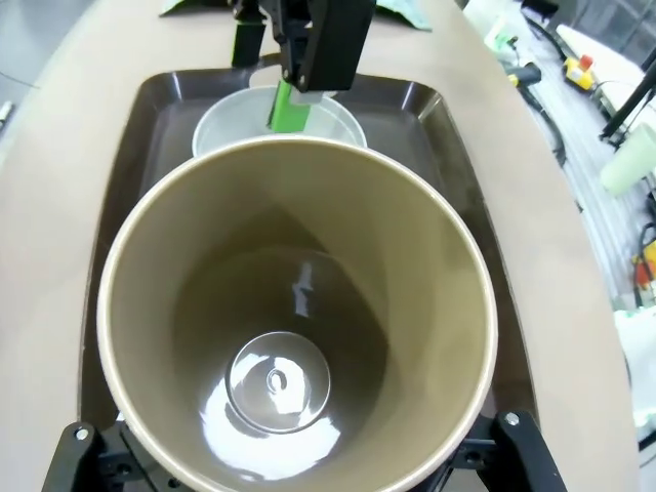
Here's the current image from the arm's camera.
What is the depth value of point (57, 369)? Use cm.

About 20.0 cm.

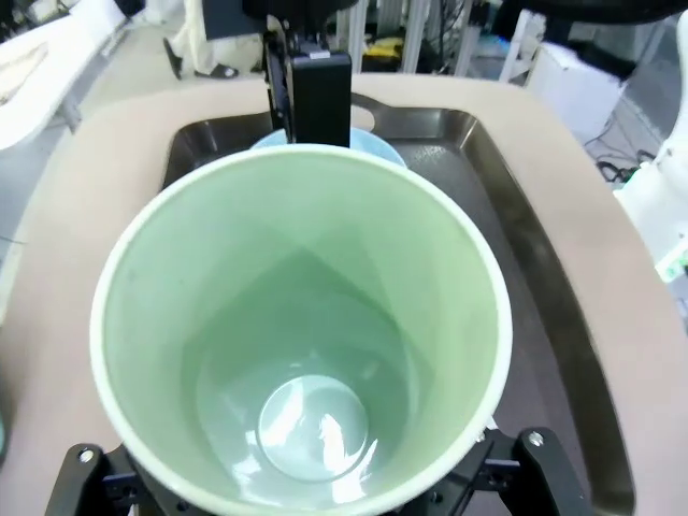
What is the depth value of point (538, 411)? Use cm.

About 22.1 cm.

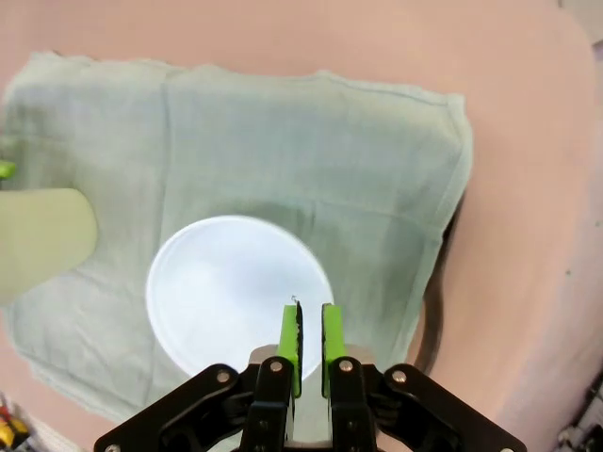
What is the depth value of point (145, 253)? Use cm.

About 24.5 cm.

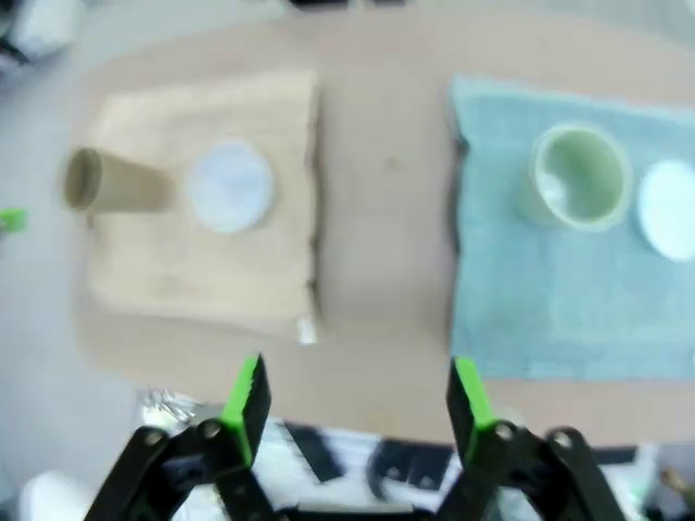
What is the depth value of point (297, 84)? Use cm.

About 51.1 cm.

